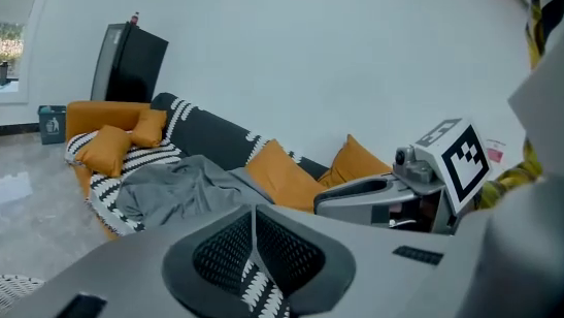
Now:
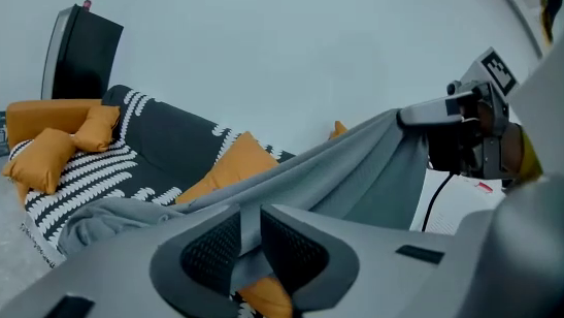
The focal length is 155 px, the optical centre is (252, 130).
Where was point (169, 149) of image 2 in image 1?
[209, 149]
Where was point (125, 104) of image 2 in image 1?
[171, 110]
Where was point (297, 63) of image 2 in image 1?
[317, 85]
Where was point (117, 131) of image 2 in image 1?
[164, 131]
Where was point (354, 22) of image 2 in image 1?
[368, 48]
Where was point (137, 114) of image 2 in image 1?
[183, 118]
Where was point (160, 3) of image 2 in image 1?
[201, 25]
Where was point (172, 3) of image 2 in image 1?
[213, 26]
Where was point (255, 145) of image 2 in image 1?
[280, 150]
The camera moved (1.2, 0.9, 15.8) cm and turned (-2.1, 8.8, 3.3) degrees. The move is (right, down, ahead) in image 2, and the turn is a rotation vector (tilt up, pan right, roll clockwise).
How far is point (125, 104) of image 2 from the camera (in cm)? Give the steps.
Same point in image 1: (171, 110)
Lens distortion: too large to triangulate
Depth by eye ≈ 72.3 cm
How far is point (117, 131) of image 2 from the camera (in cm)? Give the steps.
Same point in image 1: (164, 131)
Lens distortion: too large to triangulate
Depth by eye ≈ 71.3 cm
